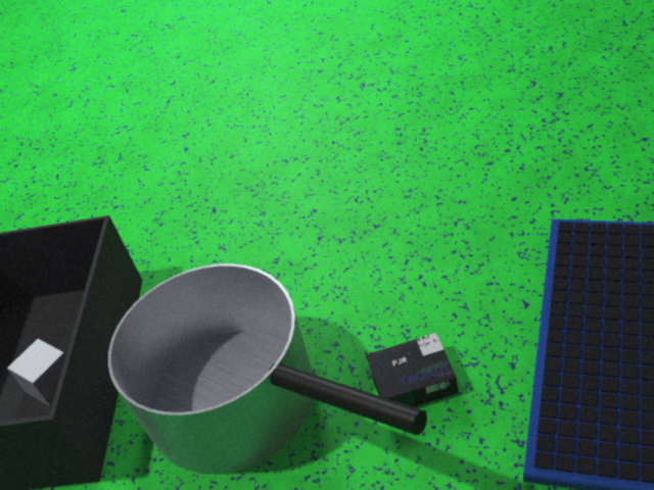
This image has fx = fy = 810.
> The block at (39, 371) — depth? (Unit: metres)
The depth is 0.934 metres.
> Which one is more distant from the lens: the keyboard at (595, 359) or the spot at pixel (290, 234)?
The spot at pixel (290, 234) is further.
> Estimate, in the real 3D scene, the distance from the keyboard at (595, 359) to the pot at (219, 358). (Unit: metres)
Estimated: 0.423 metres.
